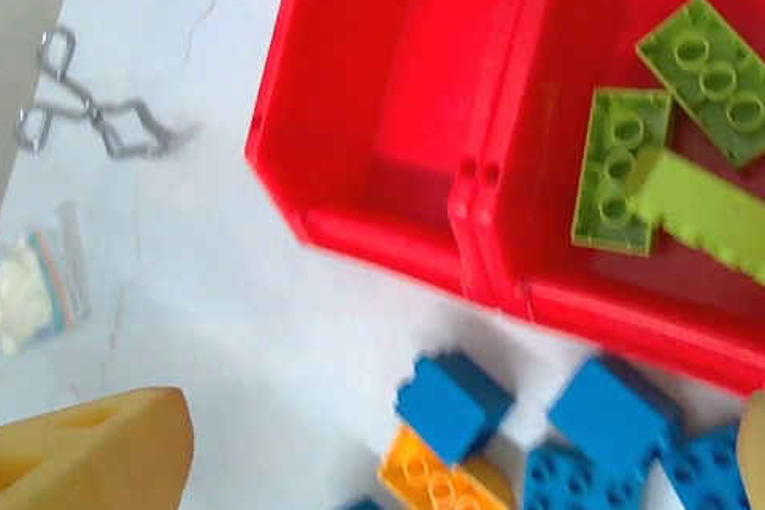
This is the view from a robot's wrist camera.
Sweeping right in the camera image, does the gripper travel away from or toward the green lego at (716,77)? toward
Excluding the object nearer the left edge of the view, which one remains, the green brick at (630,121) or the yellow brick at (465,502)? the green brick
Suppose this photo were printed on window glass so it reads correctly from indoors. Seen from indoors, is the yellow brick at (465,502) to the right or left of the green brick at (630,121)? left
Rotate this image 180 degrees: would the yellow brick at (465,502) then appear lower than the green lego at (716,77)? no
